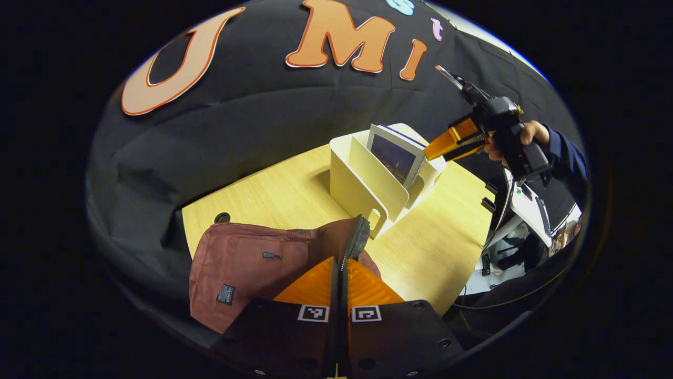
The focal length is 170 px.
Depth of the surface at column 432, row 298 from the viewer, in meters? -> About 0.288 meters
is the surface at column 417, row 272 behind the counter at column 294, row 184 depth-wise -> No
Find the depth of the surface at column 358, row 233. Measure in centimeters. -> About 16.0 centimeters
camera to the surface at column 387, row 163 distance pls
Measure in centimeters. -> About 41.7 centimeters
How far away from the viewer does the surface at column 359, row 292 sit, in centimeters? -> About 8.5 centimeters
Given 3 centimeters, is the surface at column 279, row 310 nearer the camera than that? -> No
